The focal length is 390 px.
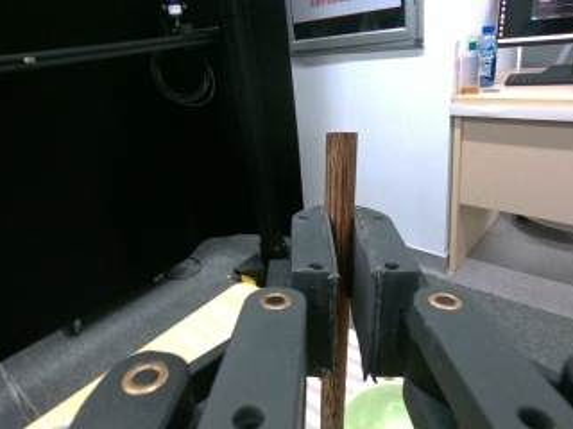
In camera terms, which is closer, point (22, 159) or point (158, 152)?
point (22, 159)

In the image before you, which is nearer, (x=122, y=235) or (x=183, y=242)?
(x=122, y=235)

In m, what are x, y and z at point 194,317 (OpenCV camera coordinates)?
(-0.157, 0.177, 0.674)

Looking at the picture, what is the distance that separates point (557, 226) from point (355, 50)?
117.9 centimetres

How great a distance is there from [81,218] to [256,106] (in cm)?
79.7

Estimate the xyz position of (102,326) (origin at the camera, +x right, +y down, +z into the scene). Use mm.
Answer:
(-751, 460, 1628)

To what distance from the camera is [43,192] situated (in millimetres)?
1360

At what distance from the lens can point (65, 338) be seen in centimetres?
157.8

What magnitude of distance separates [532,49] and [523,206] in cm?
93.5

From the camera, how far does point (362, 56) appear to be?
152.8 cm

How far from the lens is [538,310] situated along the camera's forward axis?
4.418ft

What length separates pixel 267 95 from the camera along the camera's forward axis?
161.5 centimetres

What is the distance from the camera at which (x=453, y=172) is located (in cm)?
144.4

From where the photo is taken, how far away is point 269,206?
5.764 feet

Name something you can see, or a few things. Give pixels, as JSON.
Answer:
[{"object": "chopstick", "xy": [339, 174]}]

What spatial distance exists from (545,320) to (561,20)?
1.03 m

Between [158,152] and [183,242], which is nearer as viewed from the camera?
[158,152]

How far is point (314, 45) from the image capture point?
5.458ft
